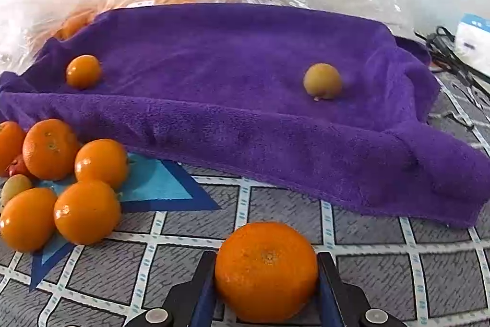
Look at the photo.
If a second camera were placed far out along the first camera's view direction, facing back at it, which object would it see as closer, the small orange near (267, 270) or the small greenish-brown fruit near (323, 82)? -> The small greenish-brown fruit.
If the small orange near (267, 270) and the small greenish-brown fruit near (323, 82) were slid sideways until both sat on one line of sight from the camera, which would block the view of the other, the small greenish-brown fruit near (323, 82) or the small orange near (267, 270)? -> The small orange.
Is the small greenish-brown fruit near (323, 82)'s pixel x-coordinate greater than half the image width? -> Yes.
